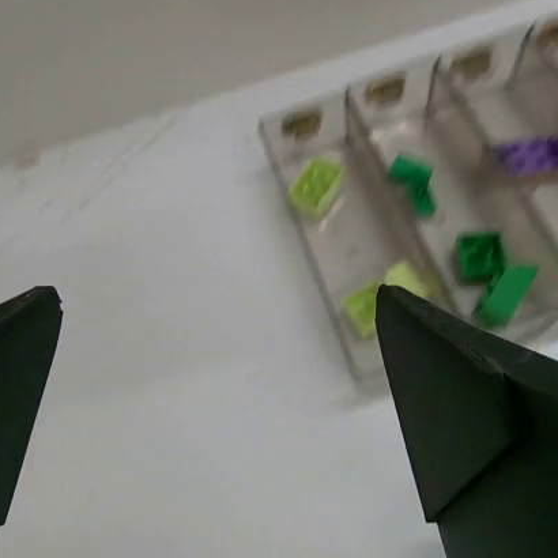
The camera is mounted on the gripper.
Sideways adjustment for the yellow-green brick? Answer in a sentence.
Measured sideways from the fingers, the position of the yellow-green brick is 77 mm right.

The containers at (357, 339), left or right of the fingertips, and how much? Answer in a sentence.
In the left-right direction, the containers are displaced from the claw by 101 mm right.

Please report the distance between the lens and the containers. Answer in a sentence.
The distance from the camera to the containers comes out to 413 mm.

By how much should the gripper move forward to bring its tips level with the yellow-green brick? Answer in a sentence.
The yellow-green brick lies ahead of the gripper tips, along the gripper axis, by 244 mm.

